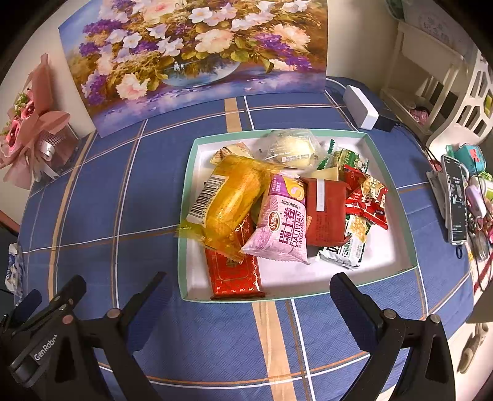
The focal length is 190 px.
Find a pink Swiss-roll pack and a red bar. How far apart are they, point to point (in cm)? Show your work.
Pink Swiss-roll pack: pixel (285, 224), depth ~ 17.0 cm
Red bar: pixel (233, 273), depth ~ 19.4 cm
Gap across the image ~ 7.3 cm
Depth gap = 19.4 - 17.0 = 2.4 cm
Total distance = sqrt(gap across the image**2 + depth gap**2) = sqrt(7.3**2 + 2.4**2) = 7.7 cm
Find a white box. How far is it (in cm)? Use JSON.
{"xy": [360, 106], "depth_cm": 28.2}
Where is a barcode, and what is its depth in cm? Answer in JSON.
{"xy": [207, 201], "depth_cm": 16.3}
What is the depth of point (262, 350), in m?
0.175
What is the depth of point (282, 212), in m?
0.174
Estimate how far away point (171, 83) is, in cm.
30.9
